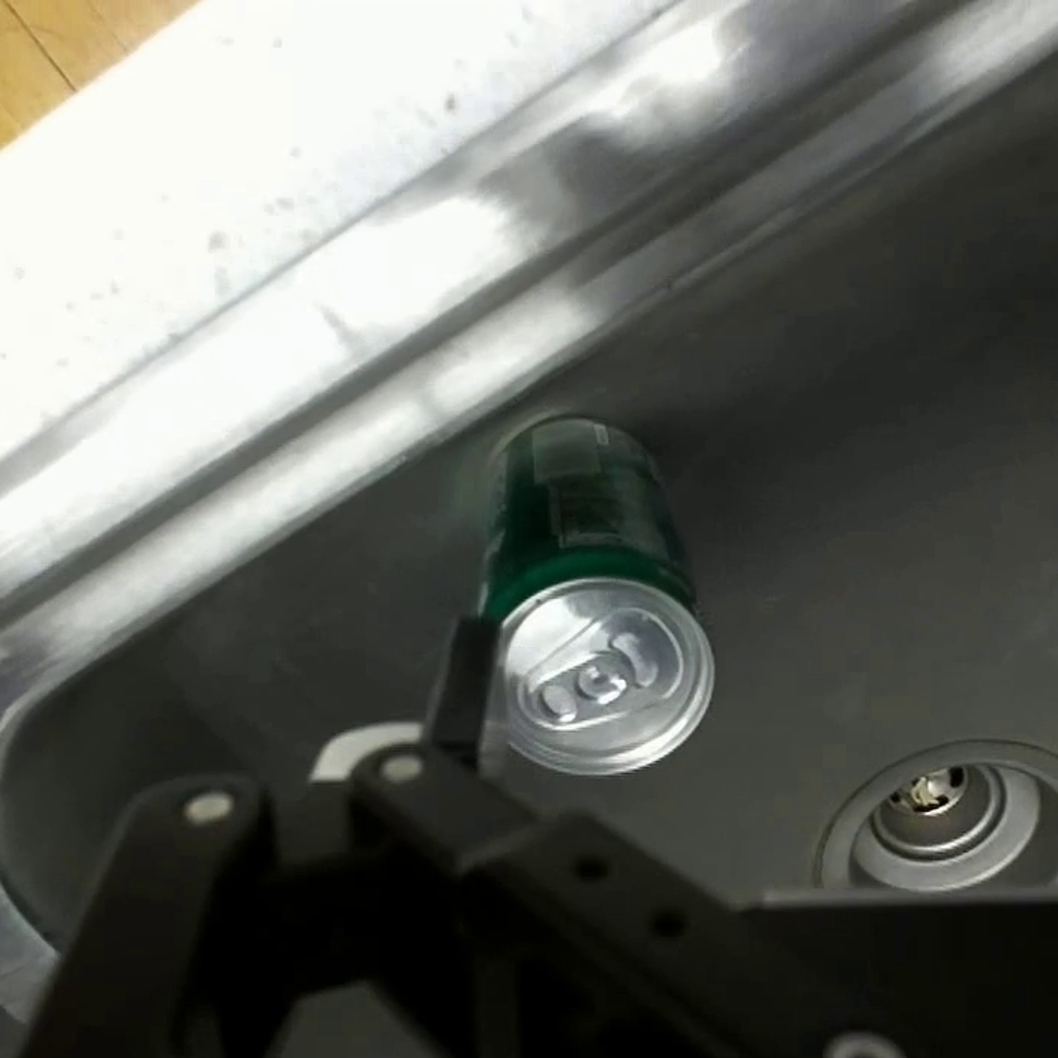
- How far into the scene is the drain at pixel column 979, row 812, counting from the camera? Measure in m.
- Close to 0.421 metres.
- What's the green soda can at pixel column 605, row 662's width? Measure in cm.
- Close to 4.9 centimetres.
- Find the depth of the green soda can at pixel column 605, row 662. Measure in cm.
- I'd estimate 25.4 centimetres.
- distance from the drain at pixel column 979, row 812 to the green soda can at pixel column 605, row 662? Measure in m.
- About 0.233 metres apart.
